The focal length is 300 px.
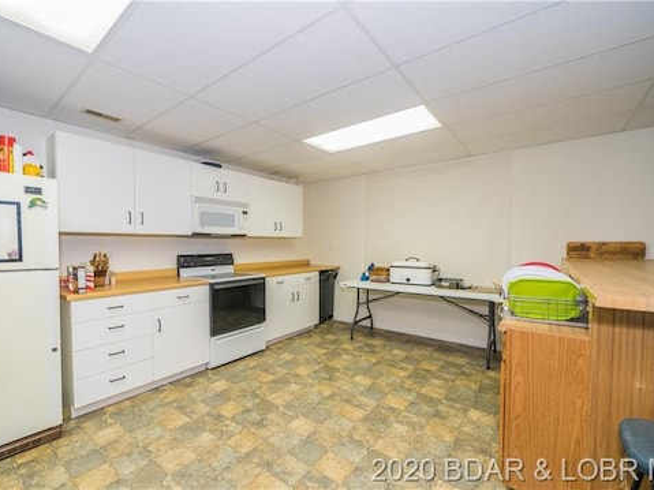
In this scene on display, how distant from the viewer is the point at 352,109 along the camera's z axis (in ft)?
7.66

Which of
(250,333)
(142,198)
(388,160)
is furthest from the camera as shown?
(388,160)

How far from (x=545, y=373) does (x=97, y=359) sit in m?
2.80

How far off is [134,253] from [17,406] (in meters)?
1.51

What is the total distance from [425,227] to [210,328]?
9.72 ft

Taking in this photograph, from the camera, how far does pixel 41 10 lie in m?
1.17

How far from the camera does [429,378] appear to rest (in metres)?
2.92

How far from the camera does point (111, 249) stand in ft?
8.39

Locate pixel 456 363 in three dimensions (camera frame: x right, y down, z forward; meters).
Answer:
(1.29, 1.23, 3.31)

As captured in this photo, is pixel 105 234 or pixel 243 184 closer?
pixel 105 234

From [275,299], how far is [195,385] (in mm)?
1372

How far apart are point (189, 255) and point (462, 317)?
3.37m

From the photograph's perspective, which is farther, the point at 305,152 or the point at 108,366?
the point at 305,152

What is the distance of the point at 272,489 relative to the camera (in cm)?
152

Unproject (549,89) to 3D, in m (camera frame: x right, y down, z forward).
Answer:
(1.42, -1.02, 2.19)

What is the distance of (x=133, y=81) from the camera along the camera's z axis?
1715mm

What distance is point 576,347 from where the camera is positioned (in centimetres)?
160

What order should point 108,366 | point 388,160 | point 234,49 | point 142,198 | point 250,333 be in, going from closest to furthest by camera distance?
point 234,49 < point 108,366 < point 142,198 < point 250,333 < point 388,160

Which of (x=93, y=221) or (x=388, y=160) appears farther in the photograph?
(x=388, y=160)

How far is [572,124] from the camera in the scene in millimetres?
2890

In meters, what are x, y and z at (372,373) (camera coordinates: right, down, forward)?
(0.39, 1.24, 2.97)

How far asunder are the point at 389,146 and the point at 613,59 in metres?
1.70

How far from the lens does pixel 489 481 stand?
5.71 feet
